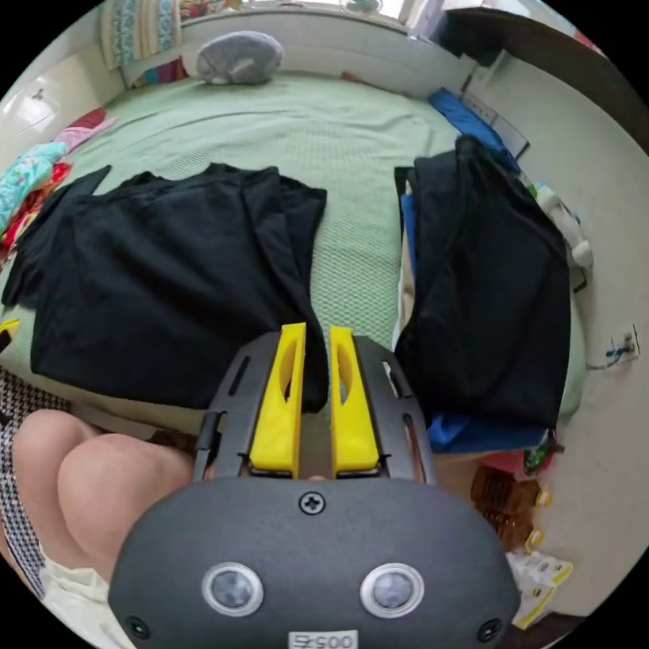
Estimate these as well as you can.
In this image, the depth of the spot at (192, 268) is roughly 260 mm.
Going straight from the spot at (498, 240) to the spot at (227, 318) covers 303 mm.
Between the spot at (426, 245) and the spot at (487, 477), the lens is nearest to the spot at (426, 245).
The real-world distance between the spot at (493, 227) and the spot at (192, 268) is approximately 352 mm.
From the lens, the spot at (479, 165) is about 178 mm away.
